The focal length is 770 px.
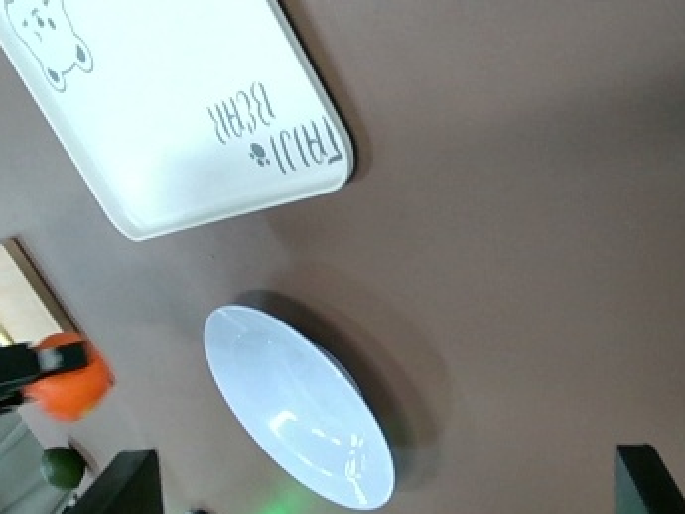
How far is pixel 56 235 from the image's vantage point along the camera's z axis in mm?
948

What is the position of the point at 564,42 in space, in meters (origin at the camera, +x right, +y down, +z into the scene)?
(0.105, -0.101, 0.347)

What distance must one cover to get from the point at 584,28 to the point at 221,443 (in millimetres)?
742

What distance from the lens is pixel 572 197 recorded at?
39.6cm

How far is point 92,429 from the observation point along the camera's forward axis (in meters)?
1.332

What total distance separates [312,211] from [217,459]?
1.739 feet

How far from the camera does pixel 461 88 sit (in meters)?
0.407

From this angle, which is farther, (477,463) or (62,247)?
(62,247)

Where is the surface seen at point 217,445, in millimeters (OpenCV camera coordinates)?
(-145, 223, 971)

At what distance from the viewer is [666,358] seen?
414 millimetres

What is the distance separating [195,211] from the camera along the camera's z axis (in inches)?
26.57

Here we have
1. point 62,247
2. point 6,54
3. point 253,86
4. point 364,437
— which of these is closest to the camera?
point 253,86

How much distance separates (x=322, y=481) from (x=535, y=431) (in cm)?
27.6

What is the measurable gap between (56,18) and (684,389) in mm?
558

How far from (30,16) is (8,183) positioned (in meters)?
0.326

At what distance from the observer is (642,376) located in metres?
0.433

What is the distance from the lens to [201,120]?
1.944 ft

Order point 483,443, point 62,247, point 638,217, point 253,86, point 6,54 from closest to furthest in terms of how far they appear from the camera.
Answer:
point 638,217
point 253,86
point 483,443
point 6,54
point 62,247

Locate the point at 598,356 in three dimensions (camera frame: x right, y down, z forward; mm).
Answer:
(152, 59, 448)

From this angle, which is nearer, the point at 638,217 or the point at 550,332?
the point at 638,217

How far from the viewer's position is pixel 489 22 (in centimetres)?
37.1

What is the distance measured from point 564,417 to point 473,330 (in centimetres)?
8.2

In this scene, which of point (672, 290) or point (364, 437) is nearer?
point (672, 290)
